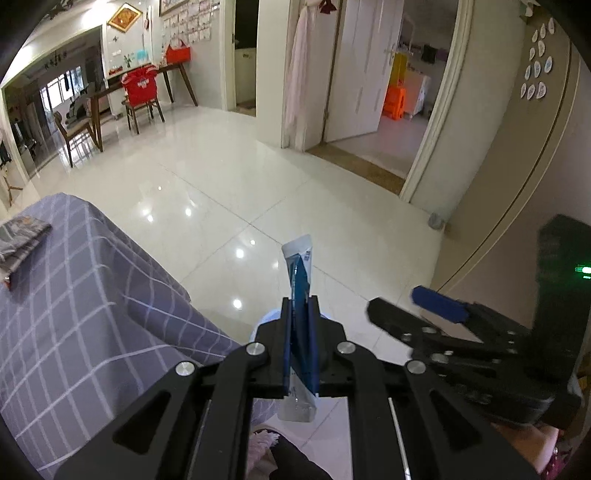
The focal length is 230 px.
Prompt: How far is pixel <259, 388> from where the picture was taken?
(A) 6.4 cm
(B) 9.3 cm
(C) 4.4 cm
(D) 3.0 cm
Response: A

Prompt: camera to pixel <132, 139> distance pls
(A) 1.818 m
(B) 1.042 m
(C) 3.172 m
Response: A

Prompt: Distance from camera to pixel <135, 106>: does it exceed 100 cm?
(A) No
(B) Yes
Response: B

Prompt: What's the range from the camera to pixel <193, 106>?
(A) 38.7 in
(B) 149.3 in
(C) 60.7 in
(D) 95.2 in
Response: D

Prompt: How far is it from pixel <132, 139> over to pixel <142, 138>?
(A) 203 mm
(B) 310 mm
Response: A

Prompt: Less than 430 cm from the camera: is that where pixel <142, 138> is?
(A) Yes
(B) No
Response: A

